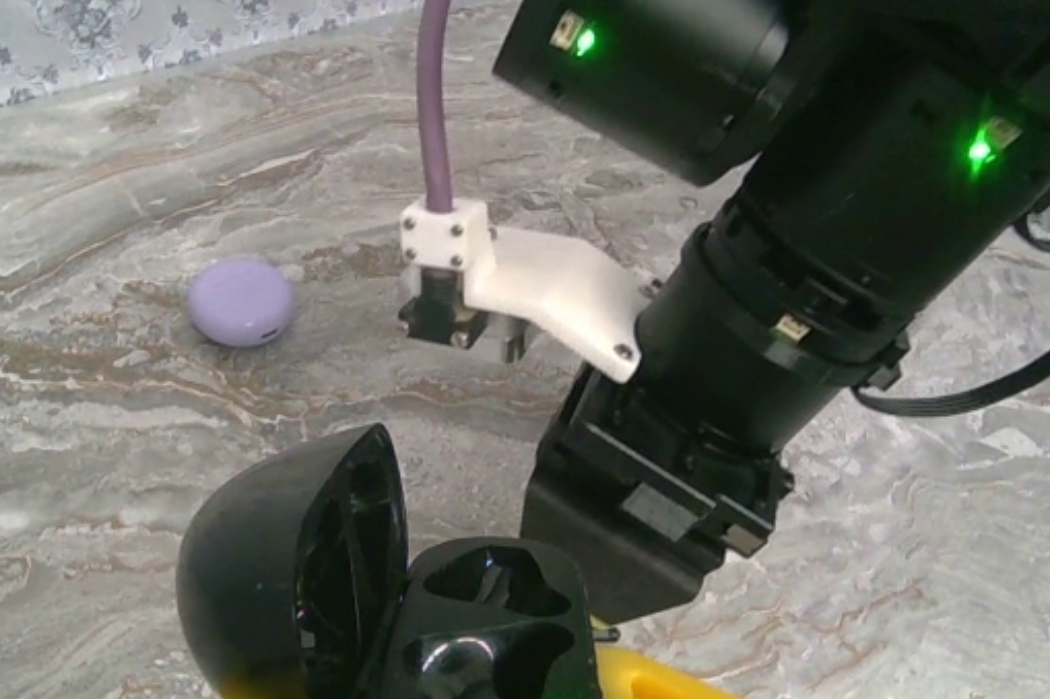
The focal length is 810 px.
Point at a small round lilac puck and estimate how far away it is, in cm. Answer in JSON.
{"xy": [242, 300], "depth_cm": 38.6}
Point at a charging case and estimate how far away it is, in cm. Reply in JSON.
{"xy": [479, 677], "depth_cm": 7.6}
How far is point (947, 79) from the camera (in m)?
0.16
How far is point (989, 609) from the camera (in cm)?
36.9
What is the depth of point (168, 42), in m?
0.55
